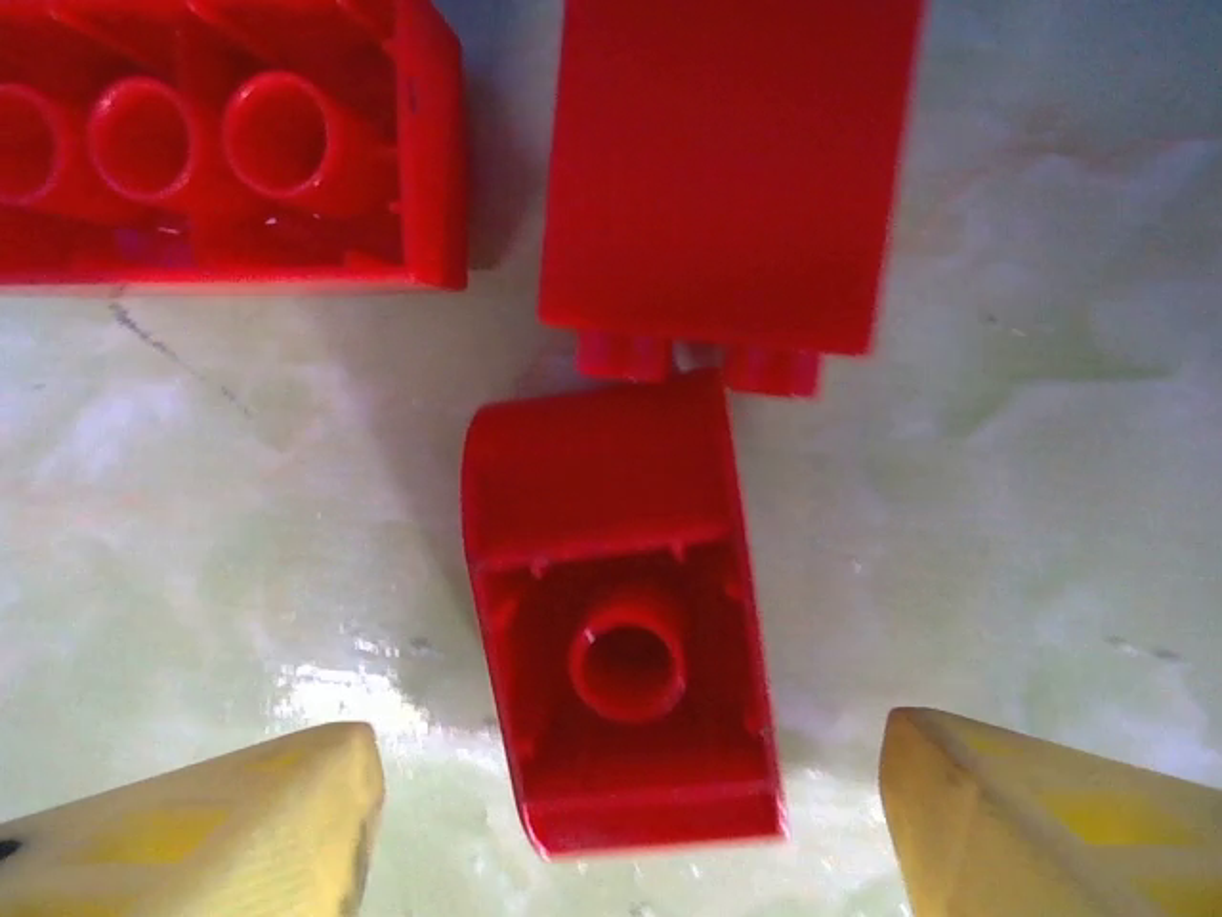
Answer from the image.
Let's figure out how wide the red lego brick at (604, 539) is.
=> 3.1 centimeters
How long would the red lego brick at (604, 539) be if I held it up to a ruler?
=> 5.5 centimeters
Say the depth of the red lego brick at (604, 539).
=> 8.4 centimeters
